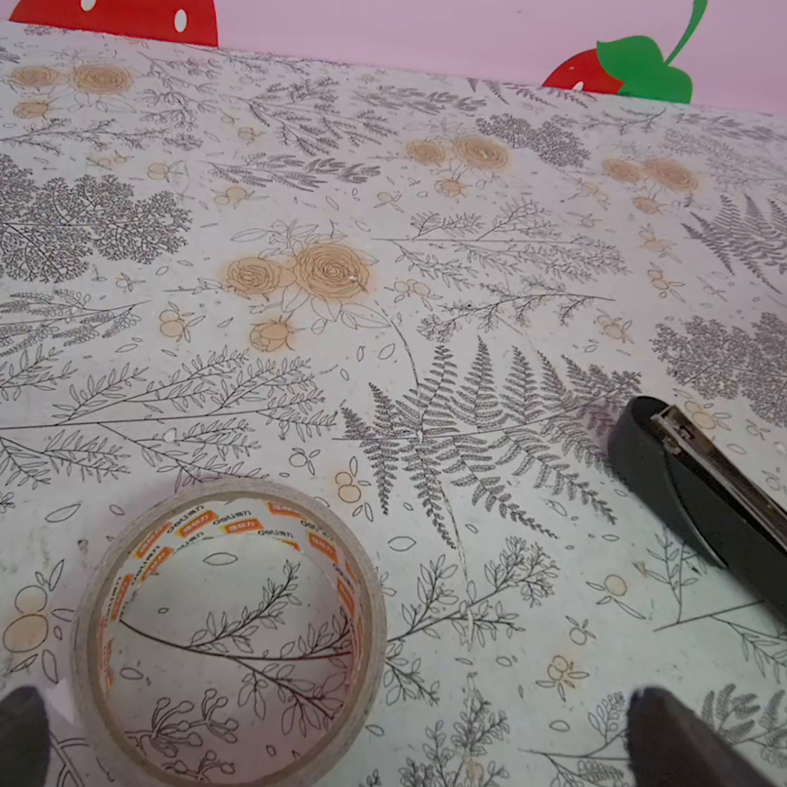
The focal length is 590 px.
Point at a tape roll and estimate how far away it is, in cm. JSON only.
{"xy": [228, 657], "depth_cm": 19.1}
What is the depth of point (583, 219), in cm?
38.3
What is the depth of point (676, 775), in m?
0.081
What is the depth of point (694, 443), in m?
0.239
